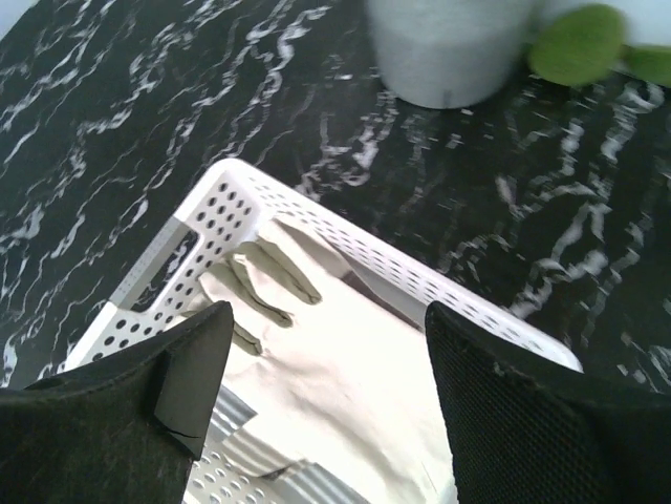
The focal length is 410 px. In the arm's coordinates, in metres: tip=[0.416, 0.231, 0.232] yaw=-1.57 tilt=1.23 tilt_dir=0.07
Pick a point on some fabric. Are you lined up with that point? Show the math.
Fabric: pixel (339, 385)
Spot straight below the gripper: (374, 363)
Gap right in the picture ≈ -0.029 m
Gap up in the picture ≈ -0.017 m
Picture right, in the arm's axes = (cos(yaw), sin(yaw)) = (cos(-1.57), sin(-1.57)) = (0.001, -1.000)
Picture up, in the arm's axes = (-sin(yaw), cos(yaw)) = (1.000, 0.001)
Move = gap right · picture right + gap up · picture up = -0.029 · (0.001, -1.000) + (-0.017) · (1.000, 0.001) = (-0.017, 0.029) m
New position = tip + move = (0.416, 0.231) + (-0.017, 0.029) = (0.399, 0.260) m
Distance to move = √((-0.017)² + 0.029²) = 0.034 m
Lined up (within 0.02 m)? 0.034 ≥ 0.02, so no
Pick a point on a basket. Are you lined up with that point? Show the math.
Basket: pixel (234, 198)
Spot straight below the gripper: (374, 363)
Gap right in the picture ≈ -0.114 m
Gap up in the picture ≈ 0.134 m
Picture right, in the arm's axes = (cos(yaw), sin(yaw)) = (cos(-1.57), sin(-1.57)) = (0.001, -1.000)
Picture up, in the arm's axes = (-sin(yaw), cos(yaw)) = (1.000, 0.001)
Move = gap right · picture right + gap up · picture up = -0.114 · (0.001, -1.000) + 0.134 · (1.000, 0.001) = (0.134, 0.114) m
New position = tip + move = (0.416, 0.231) + (0.134, 0.114) = (0.550, 0.345) m
Distance to move = √(0.134² + 0.114²) = 0.176 m
Lined up (within 0.02 m)? 0.176 ≥ 0.02, so no
